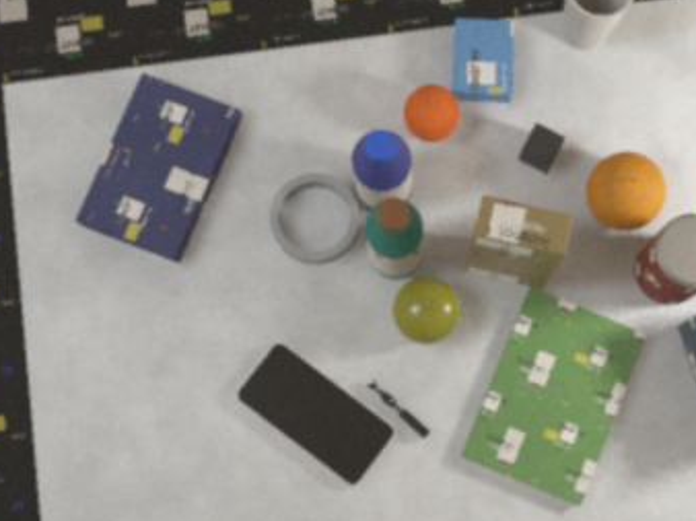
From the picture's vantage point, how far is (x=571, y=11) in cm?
111.8

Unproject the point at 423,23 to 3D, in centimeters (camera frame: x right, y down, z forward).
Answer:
(13.8, -42.7, 198.1)

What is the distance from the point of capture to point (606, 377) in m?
1.11

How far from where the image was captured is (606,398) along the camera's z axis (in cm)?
110.7

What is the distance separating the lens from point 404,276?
45.31 inches

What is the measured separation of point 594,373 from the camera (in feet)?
3.65

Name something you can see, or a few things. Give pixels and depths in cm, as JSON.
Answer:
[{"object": "book", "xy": [554, 396], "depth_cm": 111.1}, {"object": "block", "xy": [542, 147], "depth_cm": 114.2}, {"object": "bottle", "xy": [381, 167], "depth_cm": 105.5}]

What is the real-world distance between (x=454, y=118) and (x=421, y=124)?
36 millimetres

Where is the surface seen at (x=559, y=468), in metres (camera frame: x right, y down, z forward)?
(0.217, 0.213, 1.095)

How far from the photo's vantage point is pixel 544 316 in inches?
44.45

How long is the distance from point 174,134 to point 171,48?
2.841ft

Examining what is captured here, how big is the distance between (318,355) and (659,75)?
1.592 feet

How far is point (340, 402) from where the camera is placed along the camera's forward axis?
112.5 centimetres

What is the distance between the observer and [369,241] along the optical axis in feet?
3.42

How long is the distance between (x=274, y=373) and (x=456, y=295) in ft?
0.67
